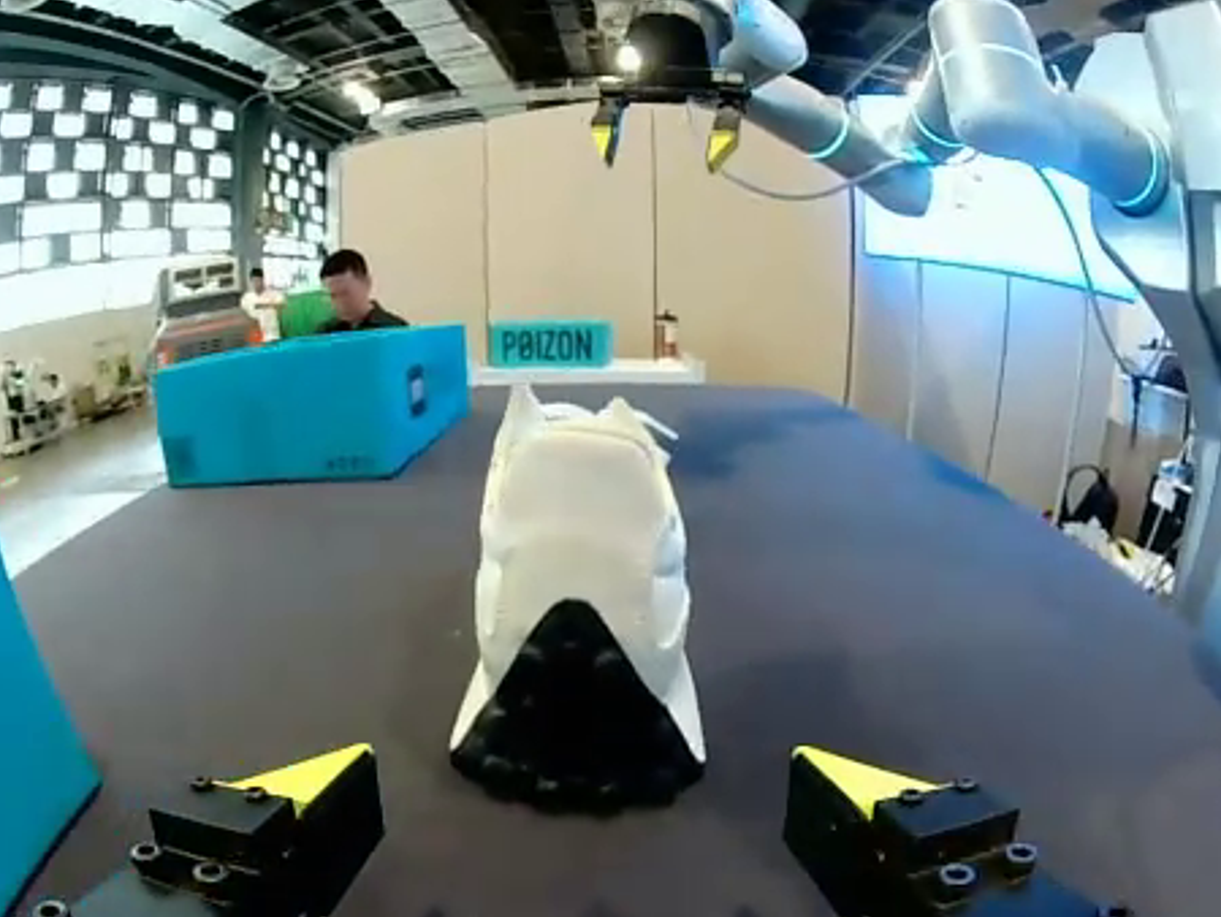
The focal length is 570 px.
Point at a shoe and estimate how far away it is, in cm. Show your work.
Location: (582, 709)
Edge pixels: (474, 588), (687, 615)
Apparent size = √((687 - 474)² + (615 - 588)²) = 215 px
Real size ≈ 6.6 cm
Distance = focal length × real size / apparent size = 570 × 6.6 / 215 = 17.5 cm
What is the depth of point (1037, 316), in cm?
185.9
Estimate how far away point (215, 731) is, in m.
0.201
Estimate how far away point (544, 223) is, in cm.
219.8
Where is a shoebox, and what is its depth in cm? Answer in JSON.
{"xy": [340, 405], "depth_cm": 50.7}
